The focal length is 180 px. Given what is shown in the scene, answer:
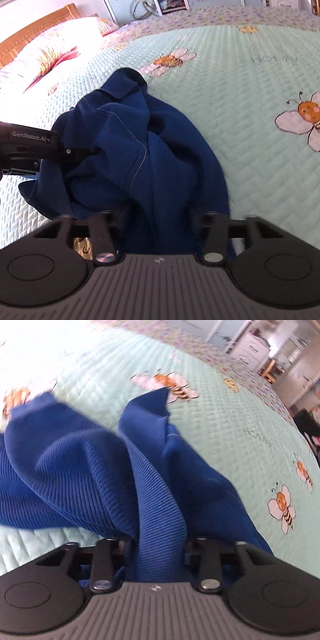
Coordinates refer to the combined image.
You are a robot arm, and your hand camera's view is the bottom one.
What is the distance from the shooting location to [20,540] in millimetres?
133

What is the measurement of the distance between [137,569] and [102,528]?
47 mm

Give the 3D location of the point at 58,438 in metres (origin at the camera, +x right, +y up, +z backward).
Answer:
(-0.116, 0.048, -0.184)

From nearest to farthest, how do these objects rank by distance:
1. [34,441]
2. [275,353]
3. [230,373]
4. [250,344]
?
[34,441] → [230,373] → [250,344] → [275,353]

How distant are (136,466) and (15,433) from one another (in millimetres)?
164

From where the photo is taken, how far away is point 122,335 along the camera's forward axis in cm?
50.1

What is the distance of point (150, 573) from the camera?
0.102m

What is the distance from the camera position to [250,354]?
162.6 centimetres

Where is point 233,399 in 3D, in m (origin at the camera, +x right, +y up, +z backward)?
(0.244, 0.266, -0.530)

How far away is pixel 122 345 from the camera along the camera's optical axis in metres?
0.437

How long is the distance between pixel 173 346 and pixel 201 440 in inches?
23.35

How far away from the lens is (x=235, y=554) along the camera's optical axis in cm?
8.2

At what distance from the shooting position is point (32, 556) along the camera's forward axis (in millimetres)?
131

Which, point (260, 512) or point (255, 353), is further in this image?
point (255, 353)

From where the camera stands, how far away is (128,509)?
129mm

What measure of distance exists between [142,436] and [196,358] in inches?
28.53

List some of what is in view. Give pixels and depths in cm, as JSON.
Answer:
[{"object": "mint bee-print bedspread", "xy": [232, 431], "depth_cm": 39.8}, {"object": "crumpled dark blue garment", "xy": [80, 472], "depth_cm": 14.3}]

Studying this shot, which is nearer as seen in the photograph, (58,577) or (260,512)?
(58,577)
